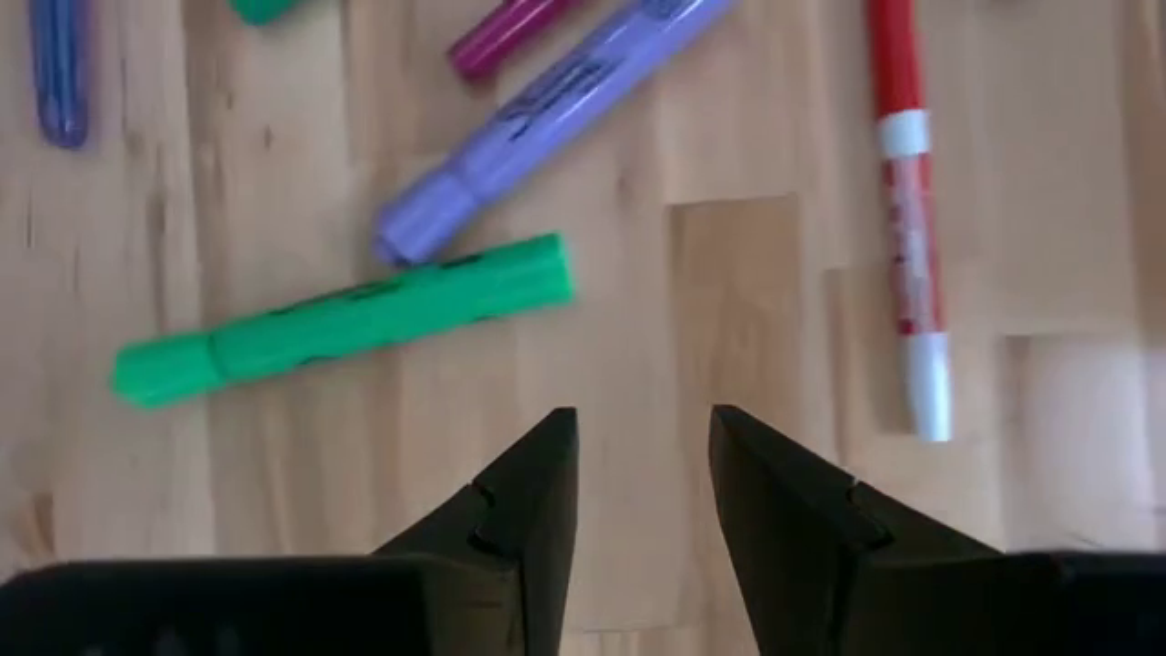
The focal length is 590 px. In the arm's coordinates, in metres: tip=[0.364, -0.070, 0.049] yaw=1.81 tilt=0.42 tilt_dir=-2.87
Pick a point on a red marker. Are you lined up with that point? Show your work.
Red marker: at (496, 30)
Going straight down, the gripper lands at: (633, 407)
Gap right in the picture ≈ -0.038 m
Gap up in the picture ≈ 0.102 m
Picture right, in the arm's axes = (cos(yaw), sin(yaw)) = (cos(1.81), sin(1.81)) = (-0.237, 0.972)
Picture up, in the arm's axes = (-sin(yaw), cos(yaw)) = (-0.972, -0.237)
Move = gap right × picture right + gap up × picture up = -0.038 × (-0.237, 0.972) + 0.102 × (-0.972, -0.237) = (-0.090, -0.061) m
Goal = tip + move = (0.364, -0.070) + (-0.090, -0.061) = (0.274, -0.131) m
Distance to move = √((-0.090)² + (-0.061)²) = 0.109 m
Lined up (within 0.02 m)? 0.109 ≥ 0.02, so no
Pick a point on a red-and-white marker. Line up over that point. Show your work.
Red-and-white marker: at (904, 130)
Going straight down, the gripper lands at: (633, 407)
Gap right in the picture ≈ 0.073 m
Gap up in the picture ≈ 0.076 m
Picture right, in the arm's axes = (cos(yaw), sin(yaw)) = (cos(1.81), sin(1.81)) = (-0.237, 0.972)
Picture up, in the arm's axes = (-sin(yaw), cos(yaw)) = (-0.972, -0.237)
Move = gap right × picture right + gap up × picture up = 0.073 × (-0.237, 0.972) + 0.076 × (-0.972, -0.237) = (-0.091, 0.053) m
Goal = tip + move = (0.364, -0.070) + (-0.091, 0.053) = (0.273, -0.017) m
Distance to move = √((-0.091)² + 0.053²) = 0.105 m
Lined up before moving (within 0.02 m)? 0.105 ≥ 0.02, so no
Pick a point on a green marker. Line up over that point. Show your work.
Green marker: at (507, 281)
Going straight down, the gripper lands at: (633, 407)
Gap right in the picture ≈ -0.033 m
Gap up in the picture ≈ 0.033 m
Picture right, in the arm's axes = (cos(yaw), sin(yaw)) = (cos(1.81), sin(1.81)) = (-0.237, 0.972)
Picture up, in the arm's axes = (-sin(yaw), cos(yaw)) = (-0.972, -0.237)
Move = gap right × picture right + gap up × picture up = -0.033 × (-0.237, 0.972) + 0.033 × (-0.972, -0.237) = (-0.024, -0.040) m
Goal = tip + move = (0.364, -0.070) + (-0.024, -0.040) = (0.340, -0.110) m
Distance to move = √((-0.024)² + (-0.040)²) = 0.047 m
Lined up before moving (within 0.02 m)? 0.047 ≥ 0.02, so no
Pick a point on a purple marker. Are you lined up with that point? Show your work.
Purple marker: at (649, 30)
Going straight down, the gripper lands at: (633, 407)
Gap right in the picture ≈ 0.002 m
Gap up in the picture ≈ 0.097 m
Picture right, in the arm's axes = (cos(yaw), sin(yaw)) = (cos(1.81), sin(1.81)) = (-0.237, 0.972)
Picture up, in the arm's axes = (-sin(yaw), cos(yaw)) = (-0.972, -0.237)
Move = gap right × picture right + gap up × picture up = 0.002 × (-0.237, 0.972) + 0.097 × (-0.972, -0.237) = (-0.095, -0.021) m
Goal = tip + move = (0.364, -0.070) + (-0.095, -0.021) = (0.269, -0.091) m
Distance to move = √((-0.095)² + (-0.021)²) = 0.097 m
Lined up (within 0.02 m)? 0.097 ≥ 0.02, so no
